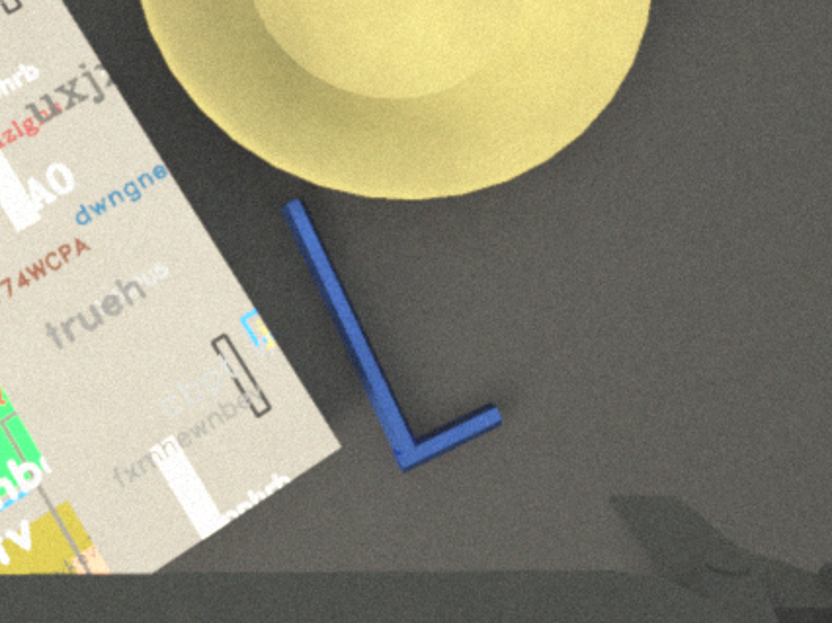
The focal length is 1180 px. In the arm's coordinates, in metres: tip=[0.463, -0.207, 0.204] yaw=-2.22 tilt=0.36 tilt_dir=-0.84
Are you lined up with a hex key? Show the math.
Hex key: at (370, 364)
Spot straight below the gripper: (181, 494)
Offset right in the image ≈ 0.053 m
Offset up in the image ≈ 0.035 m
Image right, in the arm's axes = (cos(yaw), sin(yaw)) = (cos(-2.22), sin(-2.22)) = (-0.605, -0.797)
Image up, in the arm's axes = (-sin(yaw), cos(yaw)) = (0.797, -0.605)
Move = offset right × image right + offset up × image up = 0.053 × (-0.605, -0.797) + 0.035 × (0.797, -0.605) = (-0.004, -0.063) m
Goal = tip + move = (0.463, -0.207) + (-0.004, -0.063) = (0.459, -0.270) m
Length of the move = √((-0.004)² + (-0.063)²) = 0.063 m
Lined up (within 0.02 m)? 0.063 ≥ 0.02, so no
